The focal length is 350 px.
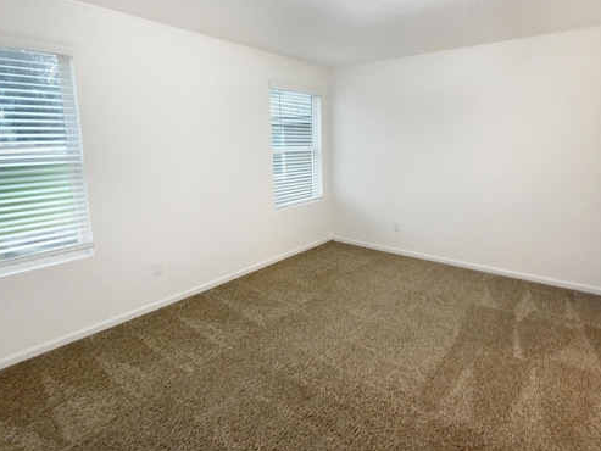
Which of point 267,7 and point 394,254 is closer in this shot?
point 267,7

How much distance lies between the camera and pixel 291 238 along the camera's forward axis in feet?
14.7

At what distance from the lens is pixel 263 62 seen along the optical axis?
3780 mm

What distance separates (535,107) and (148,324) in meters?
3.97

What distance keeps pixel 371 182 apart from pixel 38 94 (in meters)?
3.37

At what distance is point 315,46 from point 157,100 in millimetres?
1650

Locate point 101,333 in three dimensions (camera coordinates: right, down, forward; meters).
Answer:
(-1.51, 0.82, 2.92)

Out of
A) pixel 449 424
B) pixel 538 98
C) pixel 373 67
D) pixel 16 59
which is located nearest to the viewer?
pixel 449 424

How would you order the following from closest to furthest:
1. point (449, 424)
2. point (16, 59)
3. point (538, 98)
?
point (449, 424) → point (16, 59) → point (538, 98)

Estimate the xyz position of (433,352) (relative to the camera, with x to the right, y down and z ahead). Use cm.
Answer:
(93, 88, 238)

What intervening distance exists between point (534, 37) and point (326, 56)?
2149 mm

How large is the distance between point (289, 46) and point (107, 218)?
2373 mm

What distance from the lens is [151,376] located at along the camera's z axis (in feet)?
7.79

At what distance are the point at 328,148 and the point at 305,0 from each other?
256cm

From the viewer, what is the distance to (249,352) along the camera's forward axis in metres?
2.55

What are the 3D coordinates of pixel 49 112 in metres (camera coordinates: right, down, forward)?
(-1.71, -0.79, 2.54)

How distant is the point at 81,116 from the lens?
8.64 ft

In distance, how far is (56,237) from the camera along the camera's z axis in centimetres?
270

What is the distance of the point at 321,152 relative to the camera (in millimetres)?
4748

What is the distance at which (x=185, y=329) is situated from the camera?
291cm

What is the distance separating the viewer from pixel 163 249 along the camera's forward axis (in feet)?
10.7

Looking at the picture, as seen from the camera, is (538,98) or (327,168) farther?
(327,168)

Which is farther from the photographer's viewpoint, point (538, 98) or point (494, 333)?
point (538, 98)
